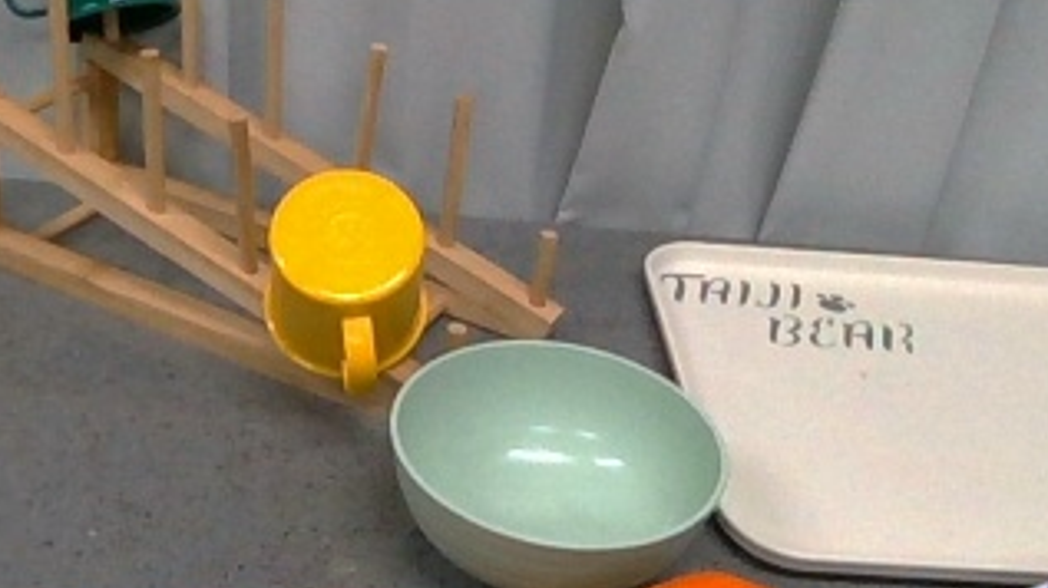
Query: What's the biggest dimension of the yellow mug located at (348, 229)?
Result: 9.4 cm
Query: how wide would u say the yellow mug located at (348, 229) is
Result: 6.5 cm
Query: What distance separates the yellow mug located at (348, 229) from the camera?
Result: 56.9 cm
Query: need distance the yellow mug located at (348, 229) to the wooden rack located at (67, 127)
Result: 20.4 cm
